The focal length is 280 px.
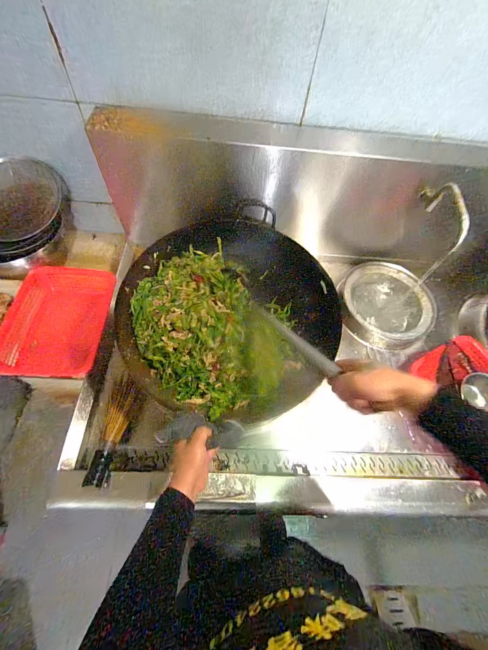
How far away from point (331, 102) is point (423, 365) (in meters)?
0.76

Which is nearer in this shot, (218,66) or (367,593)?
(367,593)

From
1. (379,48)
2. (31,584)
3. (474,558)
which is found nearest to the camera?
(474,558)

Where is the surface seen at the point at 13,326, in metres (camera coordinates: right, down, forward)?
(-0.686, 0.004, 0.818)

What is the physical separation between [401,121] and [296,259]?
0.49 metres

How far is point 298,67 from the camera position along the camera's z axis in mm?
673

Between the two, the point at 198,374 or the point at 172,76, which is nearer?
the point at 198,374

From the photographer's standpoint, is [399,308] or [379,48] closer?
[379,48]

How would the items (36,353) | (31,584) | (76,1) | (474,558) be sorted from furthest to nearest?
(31,584) → (36,353) → (76,1) → (474,558)

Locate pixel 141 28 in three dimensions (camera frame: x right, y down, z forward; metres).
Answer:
(-0.240, -0.697, 0.646)

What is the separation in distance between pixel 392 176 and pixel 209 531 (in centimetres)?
126.1

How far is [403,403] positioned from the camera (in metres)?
0.40

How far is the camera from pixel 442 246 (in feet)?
3.32

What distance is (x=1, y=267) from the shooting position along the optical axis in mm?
866

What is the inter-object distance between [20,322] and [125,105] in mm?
685

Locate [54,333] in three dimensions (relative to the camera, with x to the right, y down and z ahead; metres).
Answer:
(-0.608, 0.029, 0.882)

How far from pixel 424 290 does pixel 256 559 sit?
93.6 centimetres

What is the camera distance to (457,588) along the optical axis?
1.800 feet

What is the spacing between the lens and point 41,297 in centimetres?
87.6

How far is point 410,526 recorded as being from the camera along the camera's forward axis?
617 millimetres

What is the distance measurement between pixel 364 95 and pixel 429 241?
1.873ft

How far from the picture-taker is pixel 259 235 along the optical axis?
79.8 cm

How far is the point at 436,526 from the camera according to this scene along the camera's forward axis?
23.44 inches
